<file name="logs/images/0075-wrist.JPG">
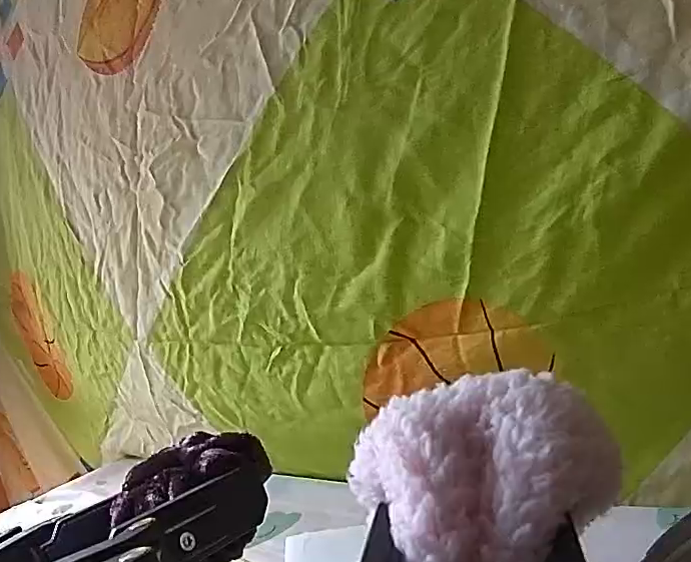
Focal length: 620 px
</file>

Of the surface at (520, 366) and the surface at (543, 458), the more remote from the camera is the surface at (520, 366).
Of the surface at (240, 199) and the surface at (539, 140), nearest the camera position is the surface at (539, 140).
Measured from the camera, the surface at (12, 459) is 33 inches away.
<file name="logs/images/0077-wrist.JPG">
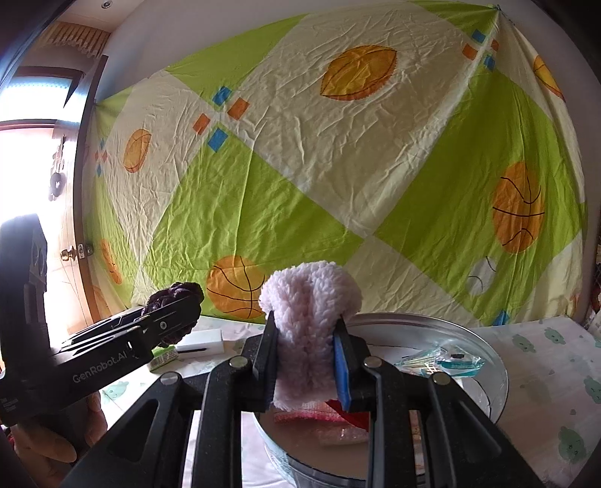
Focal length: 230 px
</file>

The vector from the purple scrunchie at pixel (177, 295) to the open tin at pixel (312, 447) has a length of 7 inches.
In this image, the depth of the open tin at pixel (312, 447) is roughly 6 inches.
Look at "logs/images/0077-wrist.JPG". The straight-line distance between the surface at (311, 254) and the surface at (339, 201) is 4 inches.
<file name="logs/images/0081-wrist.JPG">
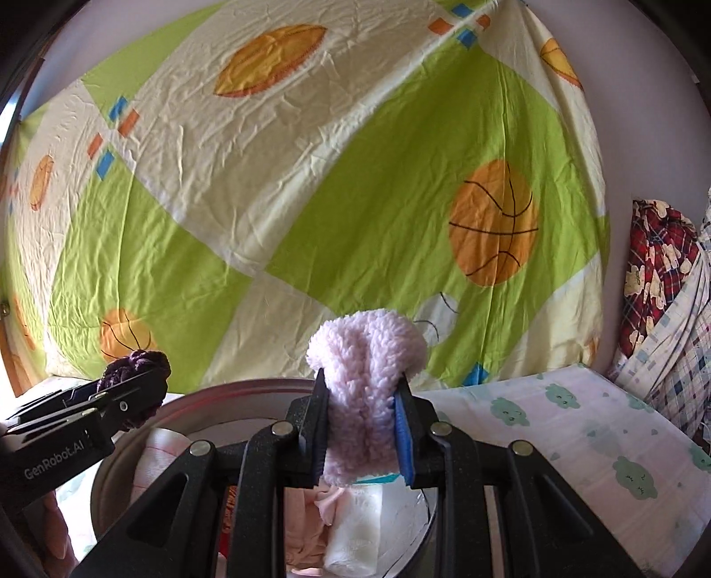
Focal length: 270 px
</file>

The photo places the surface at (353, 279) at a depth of 13 inches.
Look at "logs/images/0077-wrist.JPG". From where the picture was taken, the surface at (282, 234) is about 15 inches away.
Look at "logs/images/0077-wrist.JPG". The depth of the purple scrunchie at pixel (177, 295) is 6 inches.
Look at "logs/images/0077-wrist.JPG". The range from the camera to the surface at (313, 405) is 7 inches.
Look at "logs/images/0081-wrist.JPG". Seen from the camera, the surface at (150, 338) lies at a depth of 12 inches.
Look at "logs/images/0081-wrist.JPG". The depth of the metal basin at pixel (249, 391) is 11 inches.
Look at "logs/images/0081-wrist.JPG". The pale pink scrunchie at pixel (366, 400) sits 4 inches from the camera.
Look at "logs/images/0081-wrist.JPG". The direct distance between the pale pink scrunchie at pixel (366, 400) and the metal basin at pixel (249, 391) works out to 9 inches.
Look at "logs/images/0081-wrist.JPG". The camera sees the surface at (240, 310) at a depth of 13 inches.
